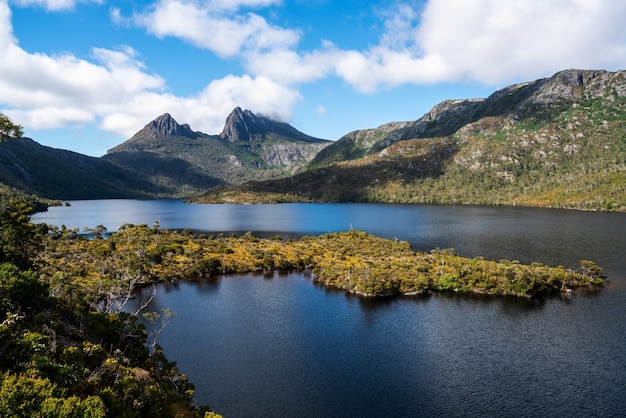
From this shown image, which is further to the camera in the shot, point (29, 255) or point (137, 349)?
point (29, 255)

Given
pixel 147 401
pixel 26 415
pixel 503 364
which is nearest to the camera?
pixel 26 415

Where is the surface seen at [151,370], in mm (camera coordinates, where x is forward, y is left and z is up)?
(50375, 21349, -21349)

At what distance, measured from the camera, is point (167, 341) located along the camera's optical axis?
73.7 meters

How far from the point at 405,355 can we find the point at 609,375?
30761 millimetres

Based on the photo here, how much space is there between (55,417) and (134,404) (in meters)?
10.5

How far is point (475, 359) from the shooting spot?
65125 mm

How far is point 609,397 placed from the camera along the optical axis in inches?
2108

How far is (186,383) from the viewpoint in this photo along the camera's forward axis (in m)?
51.8

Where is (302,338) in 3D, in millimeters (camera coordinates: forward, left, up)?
(74938, 2065, -25465)

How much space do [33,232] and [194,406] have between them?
1818 inches

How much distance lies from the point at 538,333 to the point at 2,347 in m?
85.0

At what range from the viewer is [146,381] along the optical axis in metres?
42.1

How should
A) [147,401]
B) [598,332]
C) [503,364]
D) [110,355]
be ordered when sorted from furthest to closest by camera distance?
[598,332]
[503,364]
[110,355]
[147,401]

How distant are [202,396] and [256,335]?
2292cm

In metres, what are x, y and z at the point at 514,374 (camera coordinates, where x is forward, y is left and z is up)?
(60.12, -31.79, -26.11)

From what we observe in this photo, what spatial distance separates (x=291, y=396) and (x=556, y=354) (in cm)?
4730

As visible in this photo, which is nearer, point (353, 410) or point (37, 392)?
point (37, 392)

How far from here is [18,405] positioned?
25.6 m

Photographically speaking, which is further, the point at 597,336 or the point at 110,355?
the point at 597,336

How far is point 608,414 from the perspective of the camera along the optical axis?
163 ft

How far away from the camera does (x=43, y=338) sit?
113 ft

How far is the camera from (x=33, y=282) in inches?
1719
